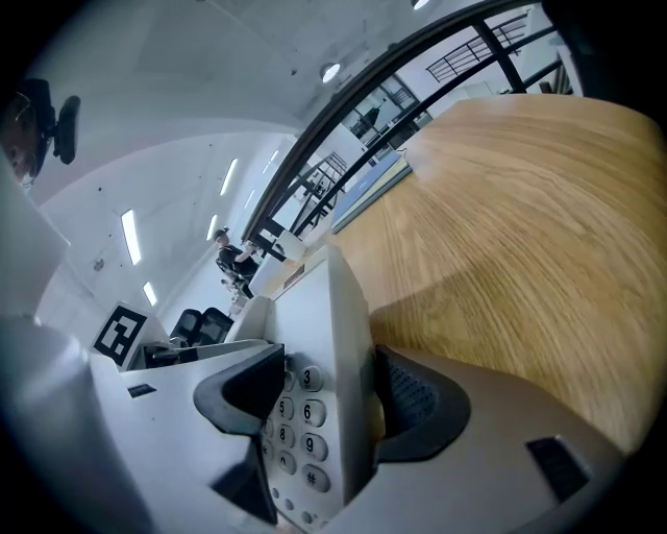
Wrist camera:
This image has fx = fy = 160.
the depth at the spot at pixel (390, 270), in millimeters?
I'd estimate 161 millimeters.
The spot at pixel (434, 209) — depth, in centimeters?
The spot at pixel (434, 209) sits about 15.3 centimeters away.
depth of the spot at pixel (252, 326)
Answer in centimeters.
About 13.5 centimeters.
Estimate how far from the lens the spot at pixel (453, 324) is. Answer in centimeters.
About 8.4 centimeters.
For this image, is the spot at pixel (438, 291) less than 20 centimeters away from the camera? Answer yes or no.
Yes
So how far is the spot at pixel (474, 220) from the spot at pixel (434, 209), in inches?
About 2.2 inches.
